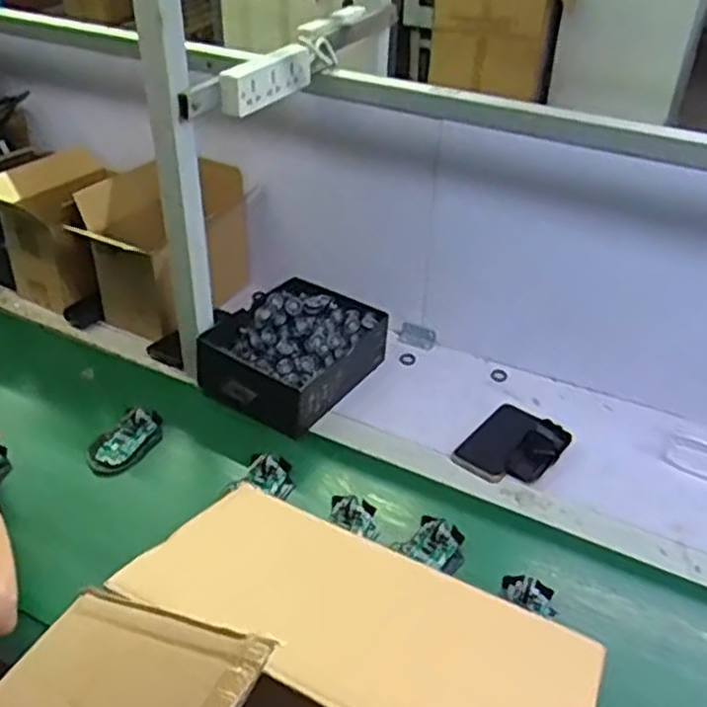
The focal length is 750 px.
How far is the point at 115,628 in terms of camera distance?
489mm

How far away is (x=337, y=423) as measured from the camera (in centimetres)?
104.5

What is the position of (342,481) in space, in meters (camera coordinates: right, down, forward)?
(-0.015, 0.164, 0.958)

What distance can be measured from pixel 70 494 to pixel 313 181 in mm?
600

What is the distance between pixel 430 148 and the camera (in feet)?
3.513

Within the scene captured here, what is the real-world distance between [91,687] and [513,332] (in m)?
0.918

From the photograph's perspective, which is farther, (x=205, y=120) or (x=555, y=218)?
(x=205, y=120)

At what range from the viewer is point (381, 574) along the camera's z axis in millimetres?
630

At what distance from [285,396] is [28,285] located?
0.552 metres

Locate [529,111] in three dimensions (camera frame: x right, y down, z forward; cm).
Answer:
(21.8, -30.0, 92.8)

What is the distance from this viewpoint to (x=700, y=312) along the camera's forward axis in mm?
1012

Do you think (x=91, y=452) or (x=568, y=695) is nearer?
(x=568, y=695)

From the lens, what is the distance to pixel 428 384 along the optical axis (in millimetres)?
1129

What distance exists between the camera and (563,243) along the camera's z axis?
1061mm

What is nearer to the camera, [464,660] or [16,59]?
[464,660]

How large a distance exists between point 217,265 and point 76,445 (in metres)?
0.443

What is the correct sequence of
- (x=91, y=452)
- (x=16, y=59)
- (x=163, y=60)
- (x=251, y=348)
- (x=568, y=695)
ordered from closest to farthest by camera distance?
(x=568, y=695)
(x=163, y=60)
(x=91, y=452)
(x=251, y=348)
(x=16, y=59)

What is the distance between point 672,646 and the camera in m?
0.794

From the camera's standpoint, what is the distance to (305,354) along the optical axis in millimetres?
1114

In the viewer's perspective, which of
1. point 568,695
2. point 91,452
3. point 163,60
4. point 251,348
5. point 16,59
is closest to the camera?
point 568,695

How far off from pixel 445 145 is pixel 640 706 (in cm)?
73.4

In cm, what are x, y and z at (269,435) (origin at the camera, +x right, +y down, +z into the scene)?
(-11.6, 11.3, 102.9)

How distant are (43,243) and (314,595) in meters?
0.816
